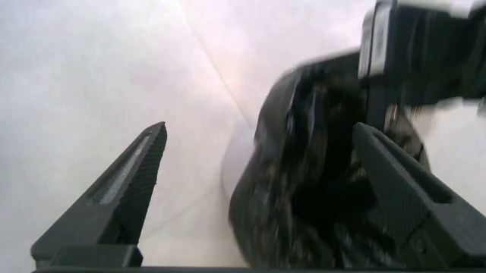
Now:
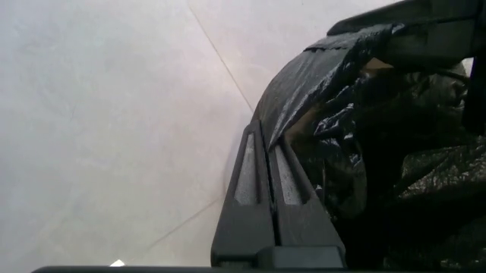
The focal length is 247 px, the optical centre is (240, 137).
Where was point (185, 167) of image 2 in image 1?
[189, 164]
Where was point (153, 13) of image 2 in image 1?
[167, 38]
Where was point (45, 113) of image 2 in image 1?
[78, 116]
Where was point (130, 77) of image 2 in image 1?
[146, 89]
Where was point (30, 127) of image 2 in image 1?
[66, 127]
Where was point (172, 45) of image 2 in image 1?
[181, 65]
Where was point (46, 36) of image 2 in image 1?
[82, 55]
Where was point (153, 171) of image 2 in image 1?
[163, 166]
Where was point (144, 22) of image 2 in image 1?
[159, 45]
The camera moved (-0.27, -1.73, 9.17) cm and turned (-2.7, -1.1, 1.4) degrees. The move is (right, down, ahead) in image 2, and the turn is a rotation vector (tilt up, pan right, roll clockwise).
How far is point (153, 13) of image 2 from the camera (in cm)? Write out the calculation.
Match in image 1: (167, 38)
Lens distortion: small
Corrected for the turn = (167, 38) rotated by (2.7, 1.1, -1.4) degrees = (168, 27)
Parallax in x = 168 - 153 = 15 px
Pixels from centre = 168 - 240 = -72 px
Depth = (focal length × move right - pixels from centre × move ahead) / parallax = (247 × (-0.27) - (-72) × 9.17) / 15 = (-66.69 - (-660.24)) / 15 = 593.55 / 15 = 39.6 cm
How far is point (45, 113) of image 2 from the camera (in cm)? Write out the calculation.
Match in image 1: (78, 116)
Lens distortion: small
Corrected for the turn = (78, 116) rotated by (2.7, 1.1, -1.4) degrees = (83, 108)
Parallax in x = 83 - 45 = 38 px
Pixels from centre = 83 - 240 = -157 px
Depth = (focal length × move right - pixels from centre × move ahead) / parallax = (247 × (-0.27) - (-157) × 9.17) / 38 = (-66.69 - (-1439.69)) / 38 = 1373 / 38 = 36.1 cm
